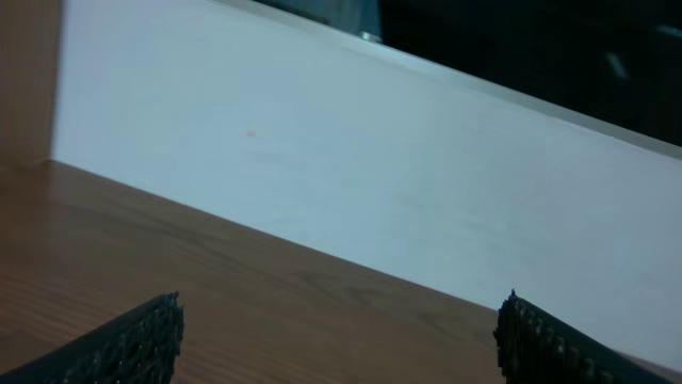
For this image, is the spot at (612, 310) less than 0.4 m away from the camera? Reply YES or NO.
NO.
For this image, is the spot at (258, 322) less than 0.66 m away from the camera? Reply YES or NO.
YES.
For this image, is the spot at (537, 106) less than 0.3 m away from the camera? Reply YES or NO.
NO.
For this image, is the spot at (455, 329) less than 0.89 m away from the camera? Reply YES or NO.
YES.
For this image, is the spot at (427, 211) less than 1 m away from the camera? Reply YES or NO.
YES.
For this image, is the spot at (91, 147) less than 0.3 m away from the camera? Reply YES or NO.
NO.
